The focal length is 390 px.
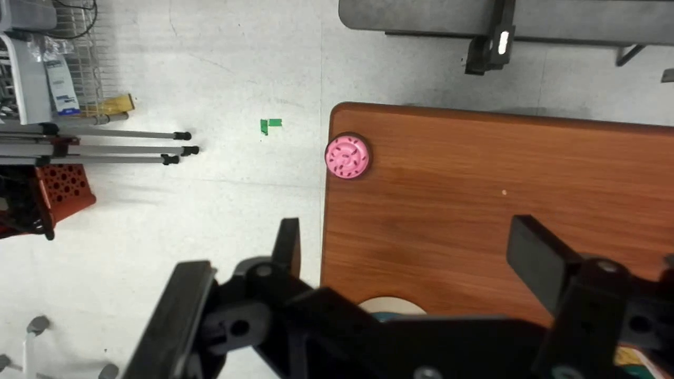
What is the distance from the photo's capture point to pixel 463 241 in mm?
437

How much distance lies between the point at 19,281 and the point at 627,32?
2134 mm

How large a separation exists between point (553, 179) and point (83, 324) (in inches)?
74.14

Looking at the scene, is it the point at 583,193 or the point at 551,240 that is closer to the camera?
the point at 551,240

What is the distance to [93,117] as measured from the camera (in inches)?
48.98

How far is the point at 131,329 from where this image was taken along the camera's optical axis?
1.58m

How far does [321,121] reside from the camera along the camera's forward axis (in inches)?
45.85

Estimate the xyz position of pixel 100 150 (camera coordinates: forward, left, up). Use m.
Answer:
(1.017, 0.622, 0.105)

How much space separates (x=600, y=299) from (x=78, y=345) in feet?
6.81

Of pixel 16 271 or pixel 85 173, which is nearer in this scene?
pixel 85 173

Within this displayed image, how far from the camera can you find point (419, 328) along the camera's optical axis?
0.304 feet

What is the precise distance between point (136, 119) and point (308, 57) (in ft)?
2.12

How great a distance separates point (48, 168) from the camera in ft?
3.90

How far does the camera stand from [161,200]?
1379 millimetres

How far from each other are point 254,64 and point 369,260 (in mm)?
887

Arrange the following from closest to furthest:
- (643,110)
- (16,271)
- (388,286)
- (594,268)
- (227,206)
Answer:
(594,268)
(388,286)
(643,110)
(227,206)
(16,271)

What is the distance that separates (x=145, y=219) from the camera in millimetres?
1419

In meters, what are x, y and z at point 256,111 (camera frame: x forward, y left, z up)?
(1.204, 0.252, 0.246)

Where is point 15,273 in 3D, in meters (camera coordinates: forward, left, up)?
(1.634, 1.360, -0.353)

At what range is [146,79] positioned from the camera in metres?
1.26

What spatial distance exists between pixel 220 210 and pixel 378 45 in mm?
748

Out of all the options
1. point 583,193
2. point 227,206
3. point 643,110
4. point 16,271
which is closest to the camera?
point 583,193
